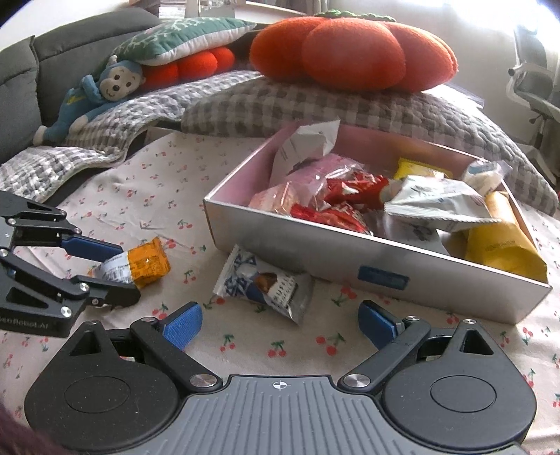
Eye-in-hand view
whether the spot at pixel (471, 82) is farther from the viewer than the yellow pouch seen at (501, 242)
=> Yep
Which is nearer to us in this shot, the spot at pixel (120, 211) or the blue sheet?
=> This image doesn't seem to have a blue sheet in it.
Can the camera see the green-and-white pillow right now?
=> Yep
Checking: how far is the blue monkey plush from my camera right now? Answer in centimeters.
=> 42.4 cm
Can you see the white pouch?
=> Yep
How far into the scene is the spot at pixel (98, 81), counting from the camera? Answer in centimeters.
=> 44.3 cm
